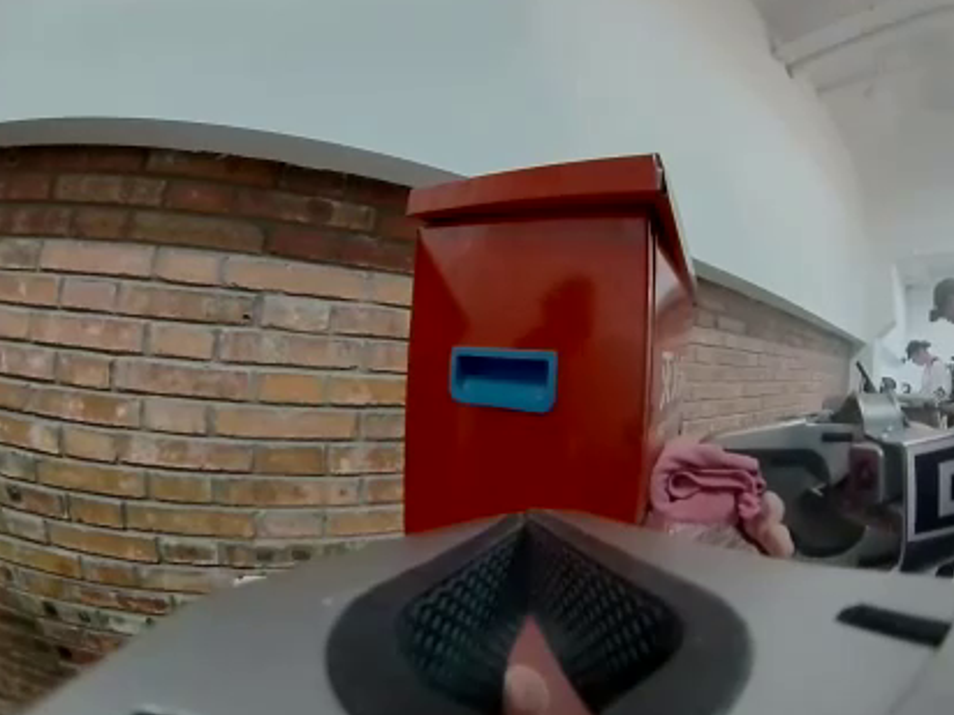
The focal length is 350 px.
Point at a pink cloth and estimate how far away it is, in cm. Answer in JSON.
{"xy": [698, 484], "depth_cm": 20.4}
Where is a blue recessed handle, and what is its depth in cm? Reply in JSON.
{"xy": [517, 380], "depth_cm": 21.8}
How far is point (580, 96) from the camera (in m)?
0.61
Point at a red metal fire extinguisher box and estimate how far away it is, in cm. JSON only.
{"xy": [554, 285], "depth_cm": 20.7}
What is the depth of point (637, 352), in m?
0.18
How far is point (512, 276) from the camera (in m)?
0.22
